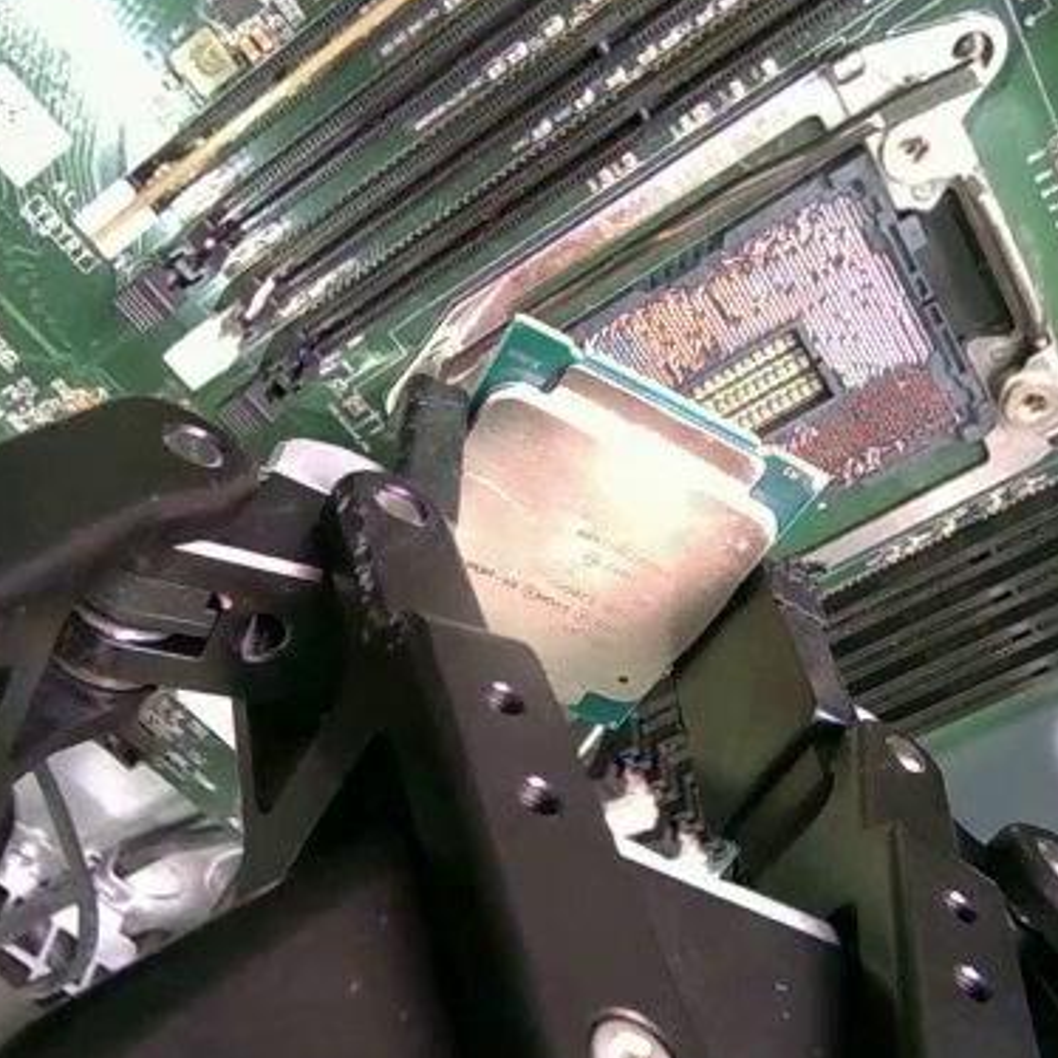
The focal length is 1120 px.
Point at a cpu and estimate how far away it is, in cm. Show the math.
Position in the image: (615, 513)
Opposite edges: (465, 458), (723, 605)
Span in pixels = sqrt((723 - 465)^2 + (605 - 458)^2) = 297 px
True span ≈ 4.0 cm
Distance = focal length * true span / span in pixels = 1120 * 4.0 / 297 = 15.1 cm
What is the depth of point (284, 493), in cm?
12.1
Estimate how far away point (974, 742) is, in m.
0.220
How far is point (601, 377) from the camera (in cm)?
13.6
